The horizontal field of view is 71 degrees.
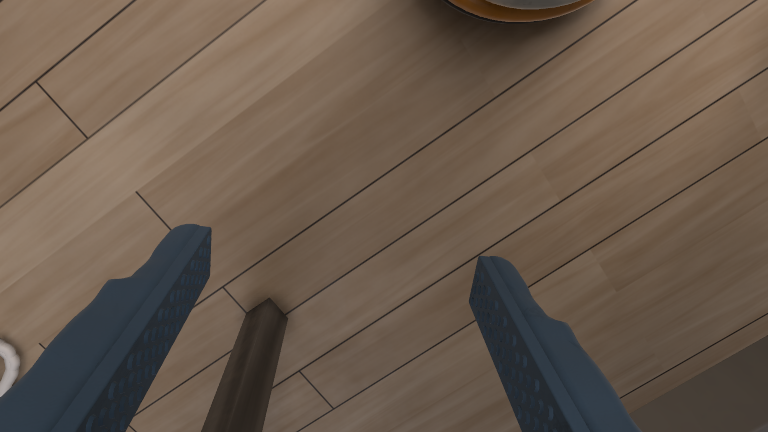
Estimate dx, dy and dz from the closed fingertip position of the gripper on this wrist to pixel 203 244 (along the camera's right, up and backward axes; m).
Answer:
(-0.039, 0.007, 0.016)

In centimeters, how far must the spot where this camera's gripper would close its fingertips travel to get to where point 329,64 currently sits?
81.5

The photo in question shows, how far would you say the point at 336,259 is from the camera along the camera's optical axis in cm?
104.9

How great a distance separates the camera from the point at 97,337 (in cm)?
10.1

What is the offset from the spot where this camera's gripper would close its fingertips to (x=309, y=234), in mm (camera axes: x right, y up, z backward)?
(-130, -20, -862)

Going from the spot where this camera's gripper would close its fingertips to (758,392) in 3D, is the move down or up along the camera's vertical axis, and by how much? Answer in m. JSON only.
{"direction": "down", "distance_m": 0.081}

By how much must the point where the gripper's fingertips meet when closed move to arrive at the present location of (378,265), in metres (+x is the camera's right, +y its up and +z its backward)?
(0.001, -0.082, -0.890)

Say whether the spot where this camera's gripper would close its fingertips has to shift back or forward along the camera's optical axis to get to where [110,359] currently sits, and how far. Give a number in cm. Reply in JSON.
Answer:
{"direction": "back", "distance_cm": 7.0}

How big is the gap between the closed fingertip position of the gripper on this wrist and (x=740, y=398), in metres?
0.260

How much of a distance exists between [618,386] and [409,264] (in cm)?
55.2

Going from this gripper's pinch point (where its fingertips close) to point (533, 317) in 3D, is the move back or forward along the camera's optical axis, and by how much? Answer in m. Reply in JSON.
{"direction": "back", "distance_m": 0.035}

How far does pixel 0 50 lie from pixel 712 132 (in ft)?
4.123

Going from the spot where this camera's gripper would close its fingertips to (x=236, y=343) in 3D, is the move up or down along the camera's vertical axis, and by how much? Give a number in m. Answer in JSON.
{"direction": "down", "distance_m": 0.212}

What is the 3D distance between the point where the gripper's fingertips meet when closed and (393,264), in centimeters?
89.5

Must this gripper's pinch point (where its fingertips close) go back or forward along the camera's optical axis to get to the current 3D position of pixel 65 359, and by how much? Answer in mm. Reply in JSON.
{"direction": "back", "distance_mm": 72}

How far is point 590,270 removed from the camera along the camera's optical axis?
108.5cm

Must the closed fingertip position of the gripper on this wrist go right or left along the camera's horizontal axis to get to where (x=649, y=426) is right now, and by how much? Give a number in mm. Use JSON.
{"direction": "right", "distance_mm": 168}

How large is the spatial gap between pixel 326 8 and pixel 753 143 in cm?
82.5

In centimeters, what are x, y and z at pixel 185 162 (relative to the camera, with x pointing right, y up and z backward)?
(-35.7, 9.6, -97.2)

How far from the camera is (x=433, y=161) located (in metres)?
0.995
